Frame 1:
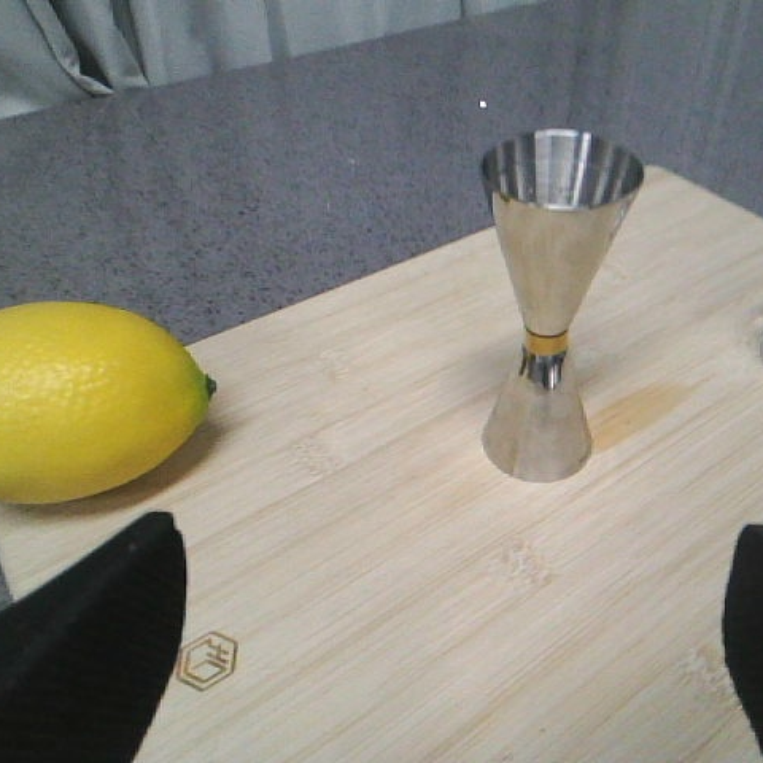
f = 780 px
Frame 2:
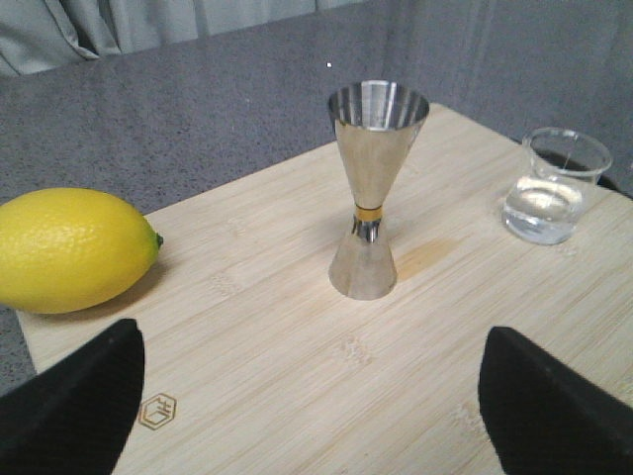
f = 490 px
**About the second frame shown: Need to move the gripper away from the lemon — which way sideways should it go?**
right

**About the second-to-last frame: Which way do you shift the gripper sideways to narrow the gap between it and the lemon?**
left

